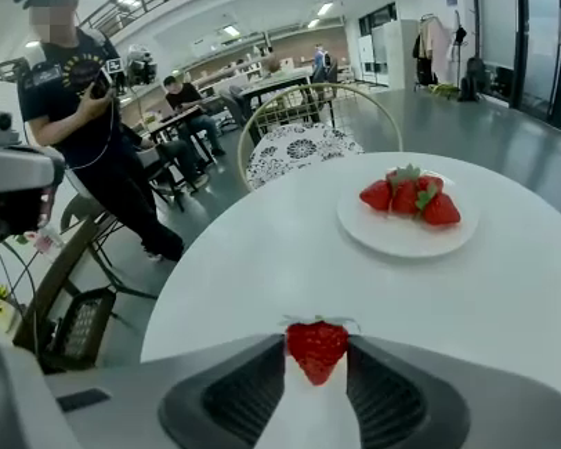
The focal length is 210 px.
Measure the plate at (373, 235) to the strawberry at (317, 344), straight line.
The distance is about 123 mm.
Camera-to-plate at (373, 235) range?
186 mm or so.
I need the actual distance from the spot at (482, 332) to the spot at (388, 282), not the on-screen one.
83 mm
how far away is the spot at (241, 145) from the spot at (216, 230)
It comes to 502 mm.
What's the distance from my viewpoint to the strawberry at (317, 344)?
The depth is 102 mm.
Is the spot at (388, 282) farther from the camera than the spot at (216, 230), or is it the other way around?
It's the spot at (216, 230).
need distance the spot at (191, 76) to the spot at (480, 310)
Close to 5549 mm.
